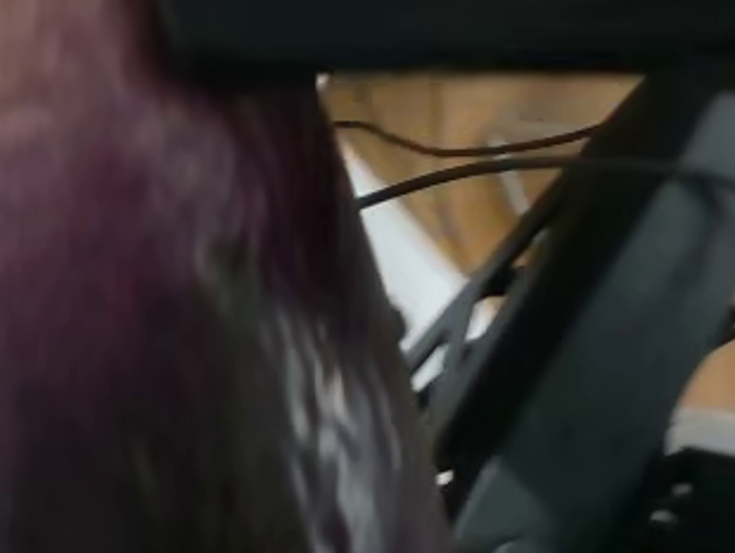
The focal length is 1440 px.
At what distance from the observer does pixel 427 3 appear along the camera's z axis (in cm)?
10.3

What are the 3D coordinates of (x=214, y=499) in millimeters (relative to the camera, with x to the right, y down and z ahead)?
(-11, 16, 105)

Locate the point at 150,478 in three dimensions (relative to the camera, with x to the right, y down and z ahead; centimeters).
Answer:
(-1.6, 1.5, 10.5)

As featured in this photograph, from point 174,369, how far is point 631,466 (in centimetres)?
43.5

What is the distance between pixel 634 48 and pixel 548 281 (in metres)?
0.397

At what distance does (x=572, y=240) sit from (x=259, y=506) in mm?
401

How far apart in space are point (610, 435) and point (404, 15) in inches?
16.58

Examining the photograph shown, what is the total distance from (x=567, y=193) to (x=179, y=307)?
16.36 inches

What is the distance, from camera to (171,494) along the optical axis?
0.344 ft

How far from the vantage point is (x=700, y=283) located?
509 millimetres

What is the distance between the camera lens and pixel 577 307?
48.7 cm

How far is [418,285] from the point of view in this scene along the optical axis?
577 mm

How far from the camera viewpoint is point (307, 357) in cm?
10.9

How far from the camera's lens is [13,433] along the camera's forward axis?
0.107 meters

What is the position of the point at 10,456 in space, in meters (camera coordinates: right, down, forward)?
(-0.027, 0.014, 0.107)

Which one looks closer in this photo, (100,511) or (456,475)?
(100,511)

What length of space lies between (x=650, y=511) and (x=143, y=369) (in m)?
0.453

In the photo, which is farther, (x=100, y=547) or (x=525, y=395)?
(x=525, y=395)

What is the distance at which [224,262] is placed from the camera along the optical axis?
10.6 centimetres

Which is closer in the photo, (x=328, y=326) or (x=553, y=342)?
(x=328, y=326)

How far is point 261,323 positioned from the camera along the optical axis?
0.107m
